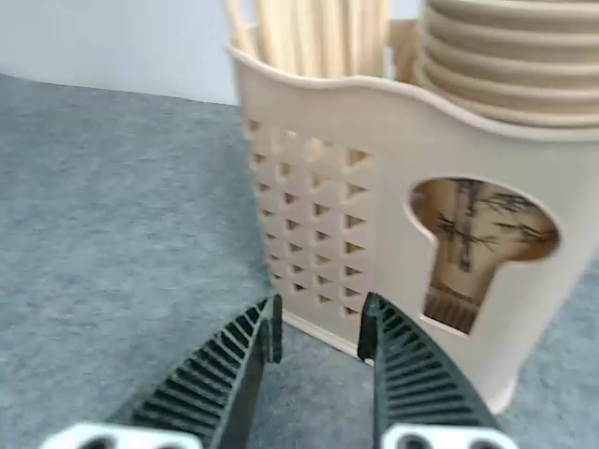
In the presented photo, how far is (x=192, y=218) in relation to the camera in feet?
1.075

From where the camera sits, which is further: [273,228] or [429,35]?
[273,228]

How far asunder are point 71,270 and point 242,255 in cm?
11.6

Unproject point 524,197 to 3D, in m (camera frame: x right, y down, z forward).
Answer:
(0.065, -0.008, 0.128)

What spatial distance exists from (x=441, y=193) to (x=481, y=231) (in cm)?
1.9

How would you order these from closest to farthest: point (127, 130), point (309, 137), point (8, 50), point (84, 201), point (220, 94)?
1. point (309, 137)
2. point (84, 201)
3. point (127, 130)
4. point (220, 94)
5. point (8, 50)

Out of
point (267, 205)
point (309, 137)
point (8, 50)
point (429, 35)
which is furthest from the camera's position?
point (8, 50)

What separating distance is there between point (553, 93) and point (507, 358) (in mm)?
118

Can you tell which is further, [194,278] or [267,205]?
[194,278]

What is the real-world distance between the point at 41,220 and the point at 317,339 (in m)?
0.240

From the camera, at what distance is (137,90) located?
0.516 metres

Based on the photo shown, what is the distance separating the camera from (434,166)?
0.443ft

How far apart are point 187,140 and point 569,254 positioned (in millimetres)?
360

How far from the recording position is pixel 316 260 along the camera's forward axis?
20.5 cm

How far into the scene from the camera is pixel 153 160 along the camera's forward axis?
0.391 metres

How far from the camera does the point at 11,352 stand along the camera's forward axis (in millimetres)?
242

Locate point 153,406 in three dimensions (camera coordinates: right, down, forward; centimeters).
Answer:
(-3.0, 3.5, 8.2)

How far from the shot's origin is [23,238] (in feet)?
1.031

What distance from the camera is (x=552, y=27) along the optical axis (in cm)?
9.5

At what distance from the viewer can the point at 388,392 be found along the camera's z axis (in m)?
0.089

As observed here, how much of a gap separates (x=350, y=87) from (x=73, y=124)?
1.360ft

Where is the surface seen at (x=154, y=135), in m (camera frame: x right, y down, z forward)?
(-0.157, -0.091, 0.426)

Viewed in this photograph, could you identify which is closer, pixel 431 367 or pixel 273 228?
pixel 431 367
